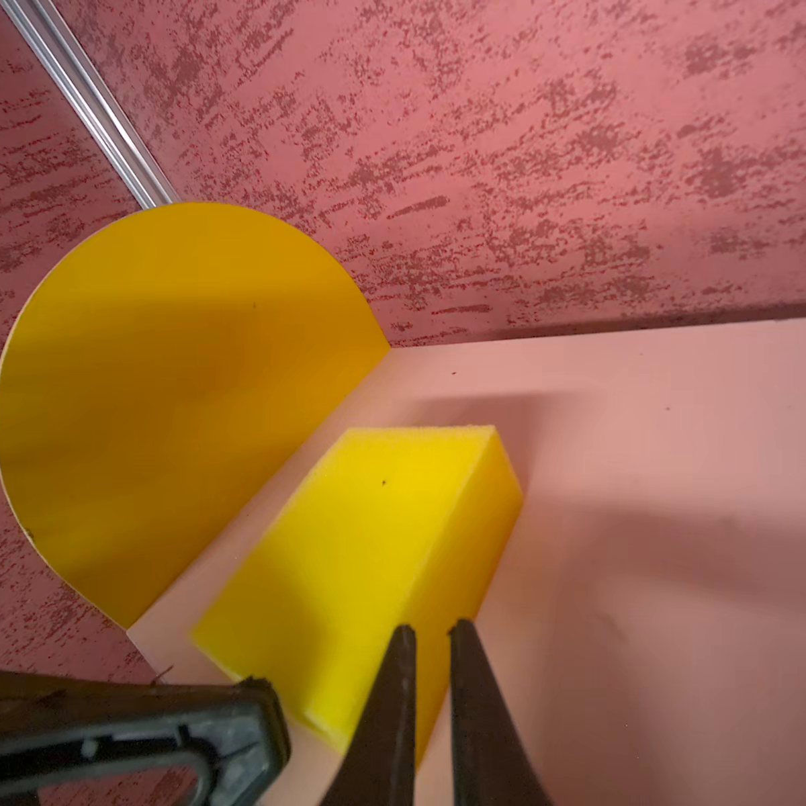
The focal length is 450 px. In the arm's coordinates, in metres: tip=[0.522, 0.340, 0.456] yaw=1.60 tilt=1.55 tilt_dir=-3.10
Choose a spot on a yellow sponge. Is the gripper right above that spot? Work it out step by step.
Yellow sponge: pixel (383, 544)
Going straight down, the gripper lands at: (476, 729)
Offset right in the image ≈ -0.012 m
Offset up in the image ≈ 0.033 m
Image right, in the arm's axes = (cos(yaw), sin(yaw)) = (cos(1.60), sin(1.60)) = (-0.029, 1.000)
Image up, in the arm's axes = (-sin(yaw), cos(yaw)) = (-1.000, -0.029)
Move = offset right * image right + offset up * image up = -0.012 * (-0.029, 1.000) + 0.033 * (-1.000, -0.029) = (-0.033, -0.013) m
New position = tip + move = (0.522, 0.340) + (-0.033, -0.013) = (0.489, 0.327) m
Length of the move = sqrt((-0.033)^2 + (-0.013)^2) = 0.035 m
Lined up (within 0.02 m)? 0.035 >= 0.02, so no
